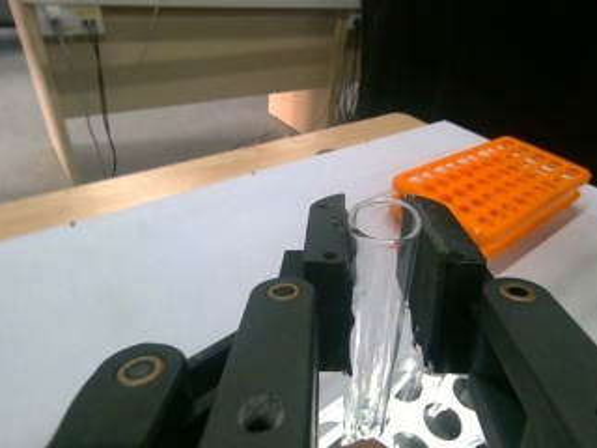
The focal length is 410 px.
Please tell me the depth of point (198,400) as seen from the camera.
~6.8 cm
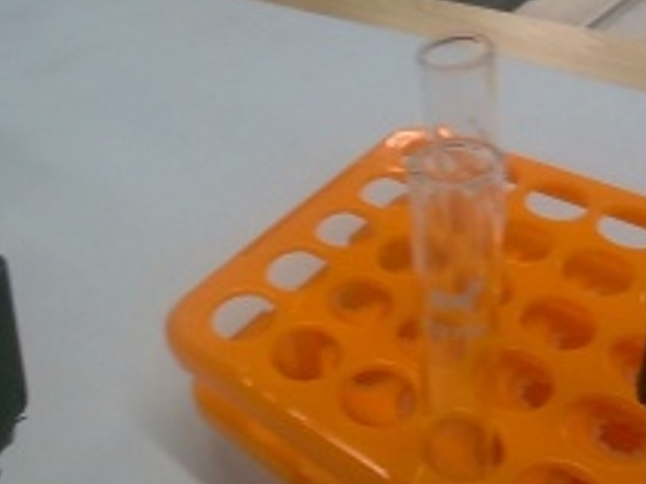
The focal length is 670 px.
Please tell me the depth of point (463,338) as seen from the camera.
~12.1 cm
